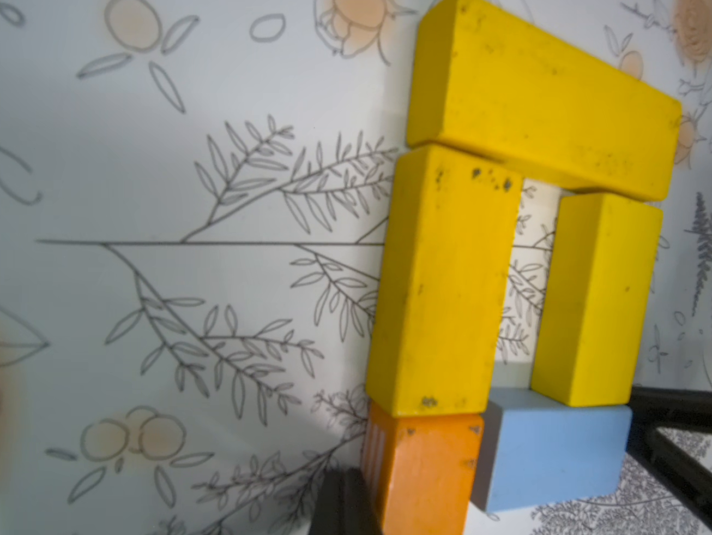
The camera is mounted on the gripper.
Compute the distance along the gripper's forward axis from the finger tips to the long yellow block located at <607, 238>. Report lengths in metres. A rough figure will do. 0.04 m
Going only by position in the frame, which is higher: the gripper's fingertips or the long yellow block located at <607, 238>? the long yellow block located at <607, 238>
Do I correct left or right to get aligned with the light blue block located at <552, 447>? right
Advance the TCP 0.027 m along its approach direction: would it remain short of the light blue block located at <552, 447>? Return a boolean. false
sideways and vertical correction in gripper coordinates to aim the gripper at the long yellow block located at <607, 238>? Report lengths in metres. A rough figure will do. 0.08 m to the right; 0.05 m up
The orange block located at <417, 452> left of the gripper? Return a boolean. false
